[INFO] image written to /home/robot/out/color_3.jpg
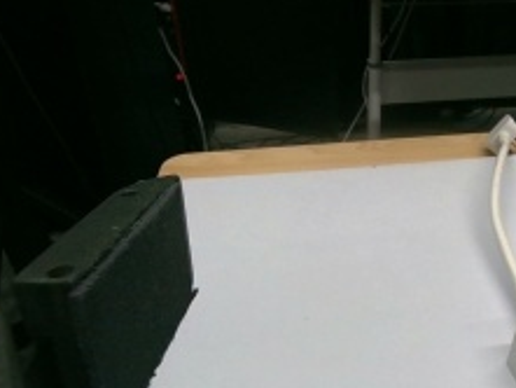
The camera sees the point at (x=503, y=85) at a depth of one hundred seventy-nine centimetres.
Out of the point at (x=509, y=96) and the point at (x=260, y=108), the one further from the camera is the point at (x=260, y=108).
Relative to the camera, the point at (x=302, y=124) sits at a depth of two hundred fifteen centimetres.
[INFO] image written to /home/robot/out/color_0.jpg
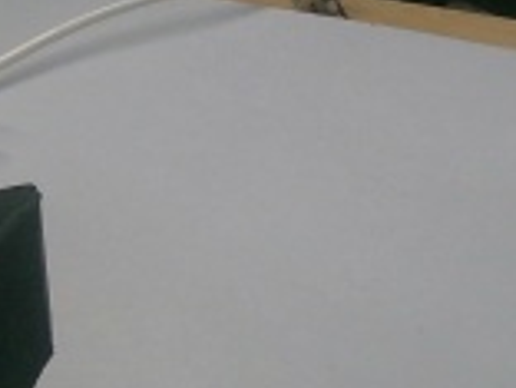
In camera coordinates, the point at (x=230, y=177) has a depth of thirty-one centimetres.
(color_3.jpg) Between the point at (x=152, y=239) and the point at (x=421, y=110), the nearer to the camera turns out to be the point at (x=152, y=239).
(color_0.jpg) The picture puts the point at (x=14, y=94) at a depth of thirty-nine centimetres.
